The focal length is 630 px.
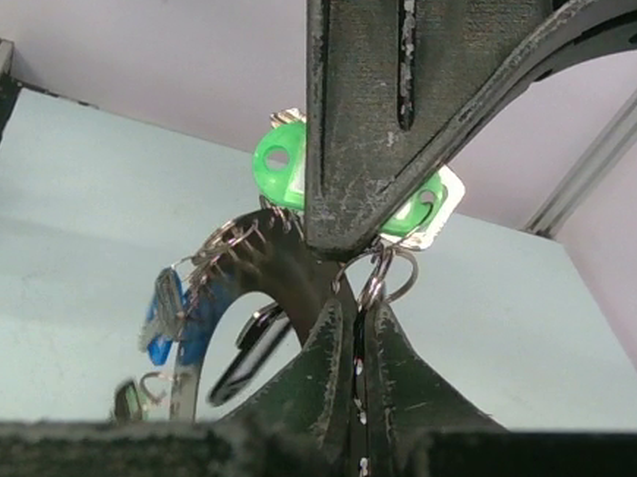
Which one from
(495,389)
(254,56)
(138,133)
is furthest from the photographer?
(254,56)

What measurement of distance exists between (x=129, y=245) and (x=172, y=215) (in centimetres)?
6.0

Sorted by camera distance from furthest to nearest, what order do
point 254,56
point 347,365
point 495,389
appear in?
point 254,56 > point 495,389 > point 347,365

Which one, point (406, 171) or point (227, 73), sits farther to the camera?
point (227, 73)

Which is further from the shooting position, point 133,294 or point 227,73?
point 227,73

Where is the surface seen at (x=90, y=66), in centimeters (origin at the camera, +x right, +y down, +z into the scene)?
(-24.6, -18.7, 70.1)

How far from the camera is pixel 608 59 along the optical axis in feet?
2.511

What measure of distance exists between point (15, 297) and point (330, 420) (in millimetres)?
431

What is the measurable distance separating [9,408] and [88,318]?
0.088 meters

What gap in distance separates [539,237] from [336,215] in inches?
30.79

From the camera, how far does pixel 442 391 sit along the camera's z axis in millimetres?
90

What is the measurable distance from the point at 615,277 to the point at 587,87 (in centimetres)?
25.0

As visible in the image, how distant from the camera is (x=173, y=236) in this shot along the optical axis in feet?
1.855

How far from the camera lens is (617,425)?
0.633 m

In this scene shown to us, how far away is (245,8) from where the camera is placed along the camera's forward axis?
2.214 ft

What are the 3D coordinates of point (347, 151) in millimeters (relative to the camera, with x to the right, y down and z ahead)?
(7, -20, 148)

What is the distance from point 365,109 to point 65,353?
1.177 ft

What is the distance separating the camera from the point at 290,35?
700 millimetres

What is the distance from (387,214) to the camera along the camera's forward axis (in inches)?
5.80

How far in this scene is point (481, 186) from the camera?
0.885 m

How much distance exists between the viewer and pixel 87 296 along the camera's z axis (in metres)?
0.480

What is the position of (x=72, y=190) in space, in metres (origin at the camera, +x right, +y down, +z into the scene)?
(-0.209, -0.041, 0.554)

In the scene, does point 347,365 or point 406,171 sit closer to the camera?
point 347,365
